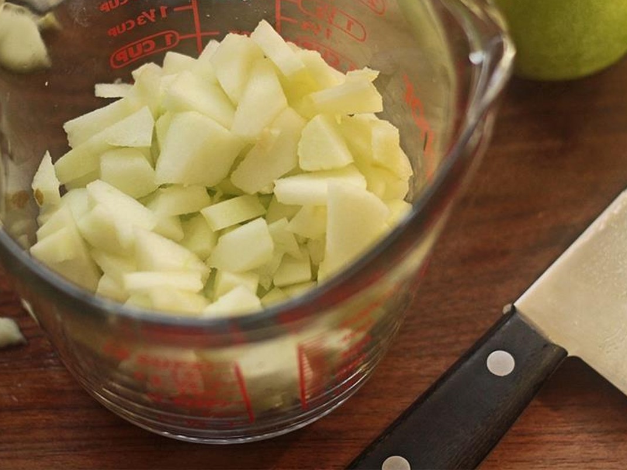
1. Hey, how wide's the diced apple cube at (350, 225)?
about 13 mm
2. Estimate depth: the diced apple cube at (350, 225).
about 349 mm
